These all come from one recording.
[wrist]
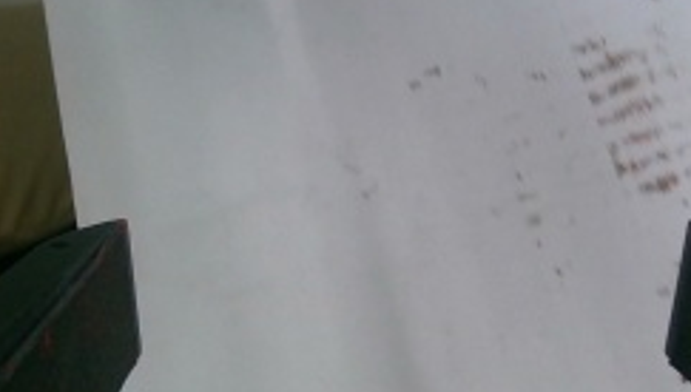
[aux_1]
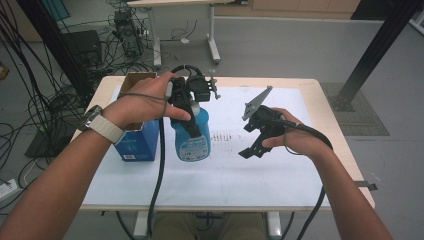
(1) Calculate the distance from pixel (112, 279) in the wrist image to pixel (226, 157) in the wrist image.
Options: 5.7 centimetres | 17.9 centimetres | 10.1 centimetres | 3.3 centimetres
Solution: 17.9 centimetres
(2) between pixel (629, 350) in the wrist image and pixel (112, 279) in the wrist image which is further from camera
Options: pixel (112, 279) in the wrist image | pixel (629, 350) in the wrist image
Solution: pixel (629, 350) in the wrist image
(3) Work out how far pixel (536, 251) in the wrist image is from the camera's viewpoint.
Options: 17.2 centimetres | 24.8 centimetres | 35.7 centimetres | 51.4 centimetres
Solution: 24.8 centimetres
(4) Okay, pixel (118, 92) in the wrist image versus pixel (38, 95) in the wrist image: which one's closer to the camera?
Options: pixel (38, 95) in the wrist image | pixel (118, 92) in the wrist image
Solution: pixel (118, 92) in the wrist image
